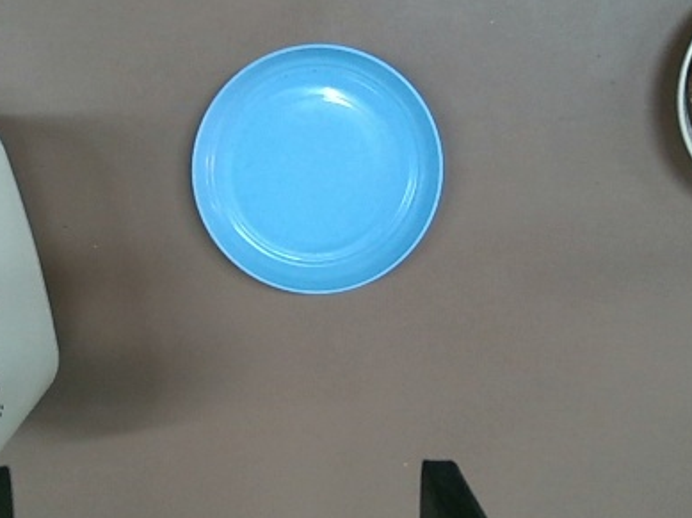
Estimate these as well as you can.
How far left or right, up or down, and forward or back must the fingertips move to reach the blue plate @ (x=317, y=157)?
A: right: 0.052m / down: 0.076m / forward: 0.402m
B: left: 0.052m / down: 0.076m / forward: 0.402m
C: right: 0.052m / up: 0.076m / forward: 0.402m
D: left: 0.052m / up: 0.076m / forward: 0.402m
C
